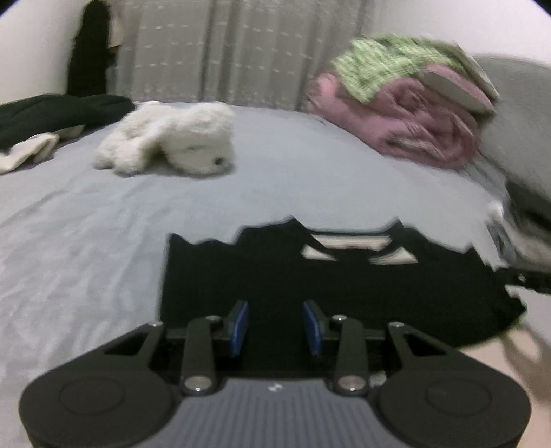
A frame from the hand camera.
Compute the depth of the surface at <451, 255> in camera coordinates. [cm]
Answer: The camera is 30.4 centimetres from the surface at <451, 255>.
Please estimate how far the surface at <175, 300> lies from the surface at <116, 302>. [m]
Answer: Straight line: 0.055 metres.
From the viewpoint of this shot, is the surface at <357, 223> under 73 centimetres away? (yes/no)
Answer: yes
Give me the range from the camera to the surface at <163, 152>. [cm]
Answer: About 42.7 centimetres.
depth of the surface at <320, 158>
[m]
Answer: Close to 0.597 metres.
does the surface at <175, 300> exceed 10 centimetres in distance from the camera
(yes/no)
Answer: yes
